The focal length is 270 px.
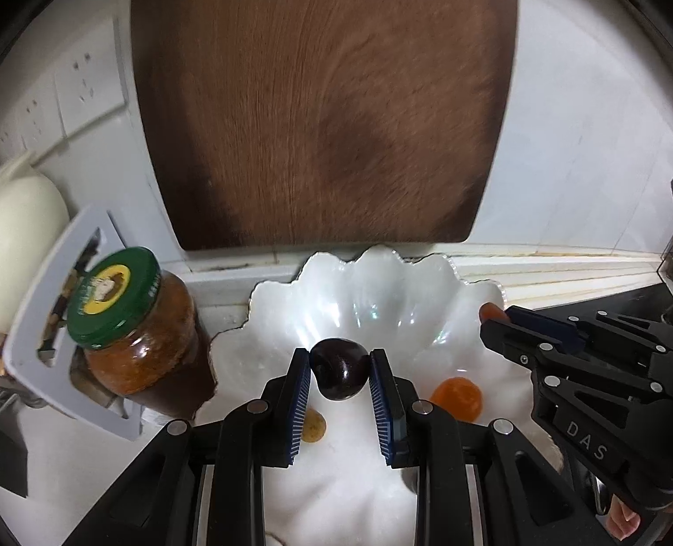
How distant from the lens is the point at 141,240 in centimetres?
24.1

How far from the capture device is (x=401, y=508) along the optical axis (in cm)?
14.3

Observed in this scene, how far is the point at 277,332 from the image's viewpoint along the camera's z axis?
22.7 centimetres

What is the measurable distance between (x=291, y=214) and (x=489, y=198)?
199mm

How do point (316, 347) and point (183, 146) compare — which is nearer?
point (316, 347)

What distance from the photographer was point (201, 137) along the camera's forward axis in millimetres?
154

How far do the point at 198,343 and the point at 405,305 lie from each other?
7.79 inches

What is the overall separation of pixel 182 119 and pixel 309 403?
0.245 meters

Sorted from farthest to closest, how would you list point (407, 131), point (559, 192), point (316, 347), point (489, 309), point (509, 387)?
point (559, 192) → point (509, 387) → point (407, 131) → point (489, 309) → point (316, 347)

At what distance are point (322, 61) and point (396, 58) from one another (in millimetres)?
46

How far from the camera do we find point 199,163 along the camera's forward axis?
6.62 inches

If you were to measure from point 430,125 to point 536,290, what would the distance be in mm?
302

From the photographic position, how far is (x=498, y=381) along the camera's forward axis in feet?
0.681

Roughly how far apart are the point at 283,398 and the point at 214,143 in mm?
167

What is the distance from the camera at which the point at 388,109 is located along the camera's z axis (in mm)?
154

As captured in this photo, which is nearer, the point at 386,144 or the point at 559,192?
the point at 386,144

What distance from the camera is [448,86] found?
0.458 feet

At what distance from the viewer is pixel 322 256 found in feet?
0.831

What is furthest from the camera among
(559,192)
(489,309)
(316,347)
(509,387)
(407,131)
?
(559,192)

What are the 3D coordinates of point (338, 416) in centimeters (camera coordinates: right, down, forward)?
(0.1, 12.2, 20.7)

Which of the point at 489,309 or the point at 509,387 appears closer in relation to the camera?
the point at 489,309

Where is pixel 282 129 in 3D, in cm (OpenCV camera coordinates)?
(-3.5, -9.6, 16.0)

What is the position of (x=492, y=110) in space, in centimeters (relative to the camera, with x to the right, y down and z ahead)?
(11.3, -12.1, 14.8)
